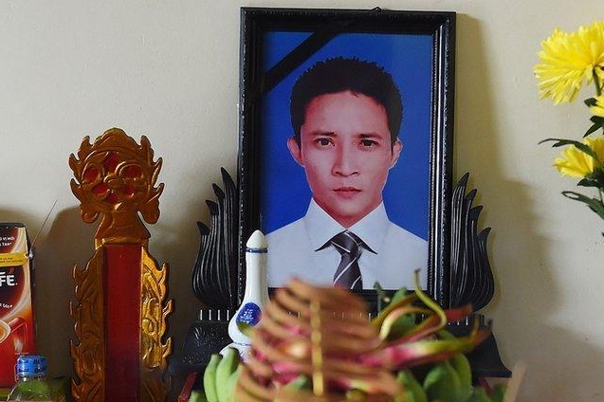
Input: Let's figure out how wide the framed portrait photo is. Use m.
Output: 0.28
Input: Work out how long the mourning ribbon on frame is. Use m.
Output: 0.21
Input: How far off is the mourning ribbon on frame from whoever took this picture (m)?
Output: 1.97
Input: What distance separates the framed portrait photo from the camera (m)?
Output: 1.98
